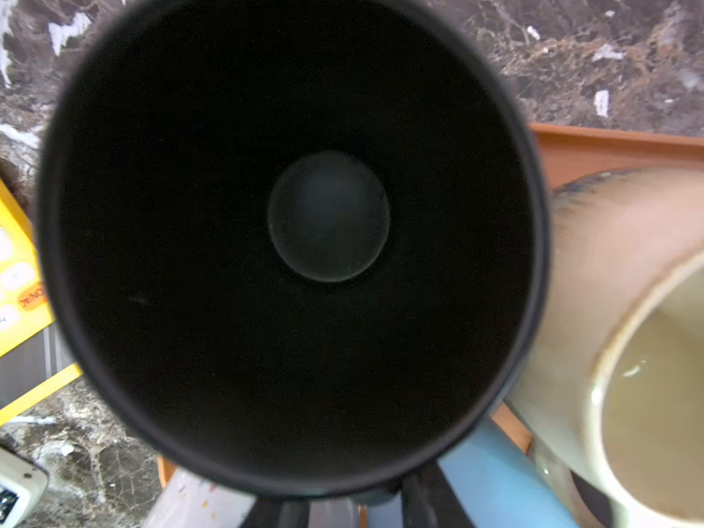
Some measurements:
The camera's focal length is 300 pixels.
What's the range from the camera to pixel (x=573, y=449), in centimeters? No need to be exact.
Roughly 8 cm from the viewpoint.
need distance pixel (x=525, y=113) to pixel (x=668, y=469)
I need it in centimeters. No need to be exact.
Just about 14 cm.
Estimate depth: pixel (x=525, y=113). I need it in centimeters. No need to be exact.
Around 14 cm.
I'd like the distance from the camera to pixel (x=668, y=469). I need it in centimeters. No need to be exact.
I'd estimate 10 cm.
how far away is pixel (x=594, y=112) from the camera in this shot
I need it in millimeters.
Estimated at 145 mm.
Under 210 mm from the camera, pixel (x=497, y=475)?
yes
